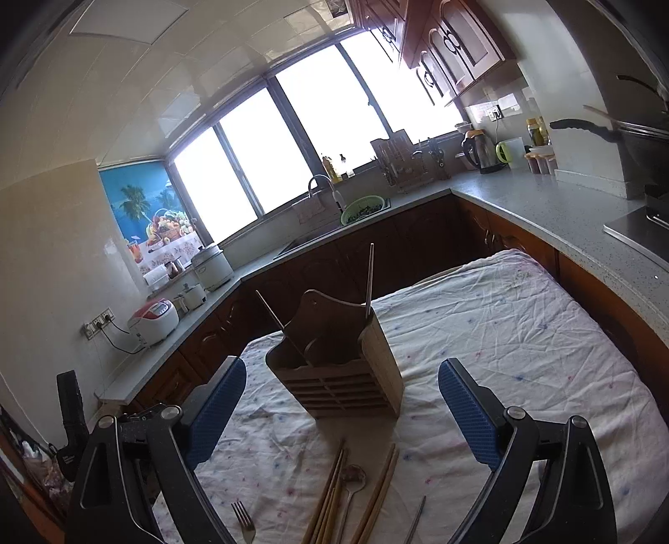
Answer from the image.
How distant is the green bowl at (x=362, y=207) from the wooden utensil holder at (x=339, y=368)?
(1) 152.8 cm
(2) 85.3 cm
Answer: 1
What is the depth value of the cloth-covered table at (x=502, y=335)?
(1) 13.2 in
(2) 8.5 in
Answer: 1
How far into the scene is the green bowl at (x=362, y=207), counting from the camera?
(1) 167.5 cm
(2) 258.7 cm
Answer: 1
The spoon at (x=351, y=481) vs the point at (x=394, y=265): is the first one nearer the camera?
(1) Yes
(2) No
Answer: 1
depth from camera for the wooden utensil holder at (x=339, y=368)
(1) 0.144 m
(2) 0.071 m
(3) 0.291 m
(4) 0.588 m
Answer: 3
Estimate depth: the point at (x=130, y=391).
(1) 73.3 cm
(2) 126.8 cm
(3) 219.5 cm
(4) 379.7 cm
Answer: 1
